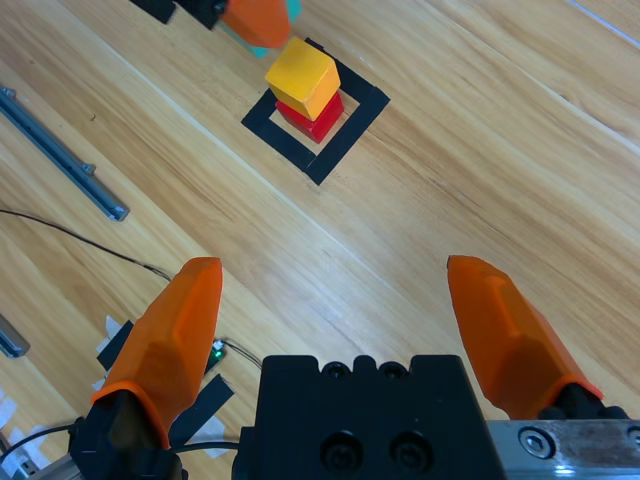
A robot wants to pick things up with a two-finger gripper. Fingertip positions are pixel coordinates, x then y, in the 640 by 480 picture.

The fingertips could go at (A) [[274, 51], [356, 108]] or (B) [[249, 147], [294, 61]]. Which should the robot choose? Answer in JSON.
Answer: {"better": "A", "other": "finger_hits_object"}

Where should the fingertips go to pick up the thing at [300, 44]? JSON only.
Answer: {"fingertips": [[270, 56], [343, 123]]}

